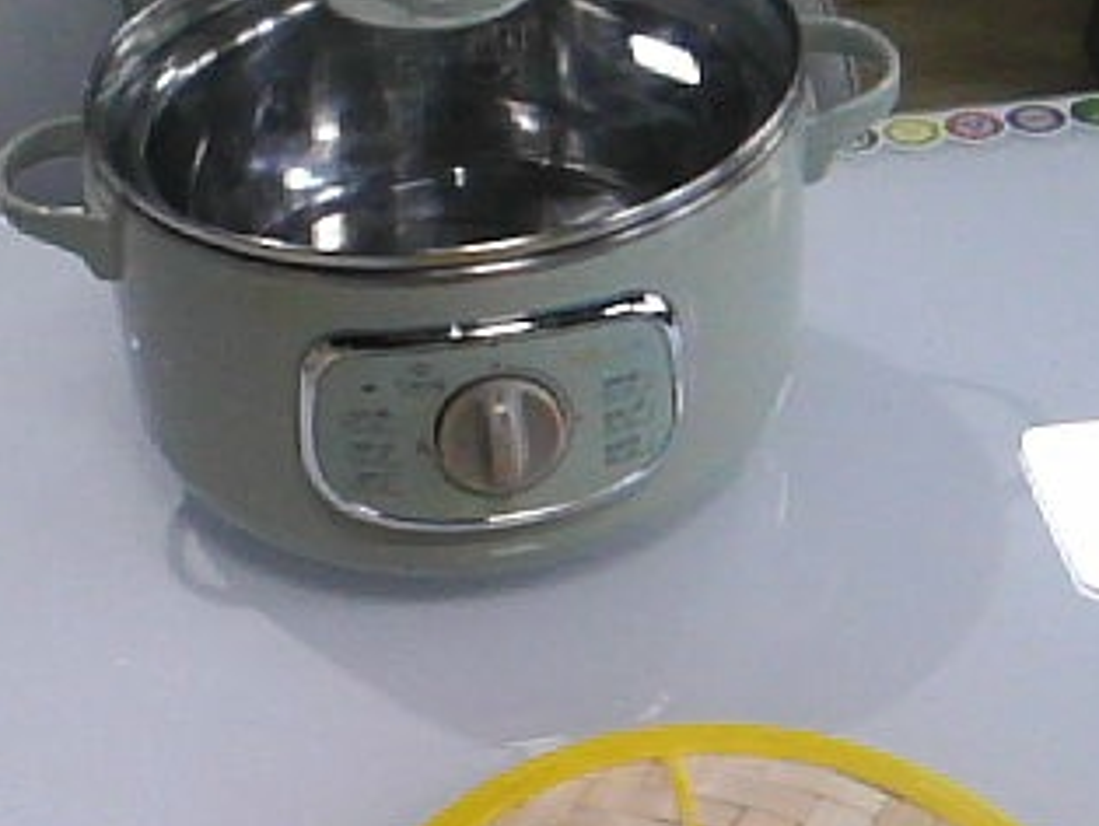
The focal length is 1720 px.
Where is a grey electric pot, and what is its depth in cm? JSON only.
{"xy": [495, 274], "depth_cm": 50.2}
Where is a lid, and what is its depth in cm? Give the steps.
Position in the image: (446, 29)
Endpoints: (96, 68), (796, 68)
Size in the image = 796 - 96 = 700 px
True size ≈ 23.5 cm
Distance = focal length × true size / size in the image = 1720 × 23.5 / 700 = 57.7 cm
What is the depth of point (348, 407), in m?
0.529
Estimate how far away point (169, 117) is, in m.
0.580
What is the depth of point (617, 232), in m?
0.508
